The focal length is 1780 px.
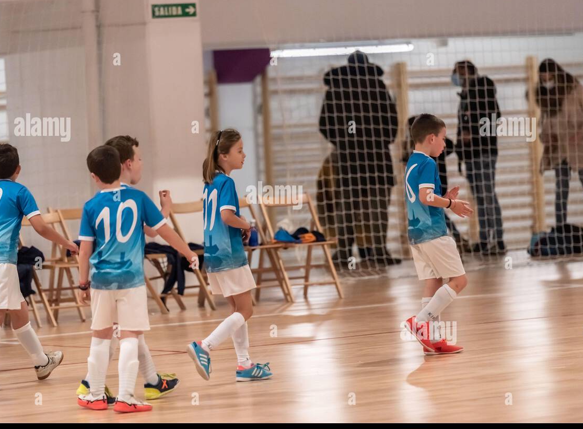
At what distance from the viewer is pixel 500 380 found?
6.96m

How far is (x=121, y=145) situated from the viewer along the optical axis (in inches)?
285

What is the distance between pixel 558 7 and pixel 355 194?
11.8ft

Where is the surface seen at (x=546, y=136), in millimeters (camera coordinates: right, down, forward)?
(2640, -805, 18482)

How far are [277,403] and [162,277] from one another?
793 cm

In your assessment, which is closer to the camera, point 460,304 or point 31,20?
point 460,304

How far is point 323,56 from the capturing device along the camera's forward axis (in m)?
22.9

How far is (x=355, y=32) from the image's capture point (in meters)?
19.5

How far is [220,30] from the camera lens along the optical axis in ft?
62.0

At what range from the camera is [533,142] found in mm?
22471

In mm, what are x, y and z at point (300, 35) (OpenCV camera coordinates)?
(91, -1892, 18898)

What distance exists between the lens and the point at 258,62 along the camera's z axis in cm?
2369

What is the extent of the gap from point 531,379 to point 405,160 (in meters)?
11.0

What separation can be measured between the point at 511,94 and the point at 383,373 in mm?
15937

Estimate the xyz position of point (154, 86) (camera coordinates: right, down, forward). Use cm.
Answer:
(-121, -113, 1569)

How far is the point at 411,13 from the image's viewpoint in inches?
772

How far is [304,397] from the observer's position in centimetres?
677

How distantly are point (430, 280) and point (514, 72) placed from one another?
14.5 m

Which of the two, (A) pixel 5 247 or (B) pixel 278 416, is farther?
(A) pixel 5 247
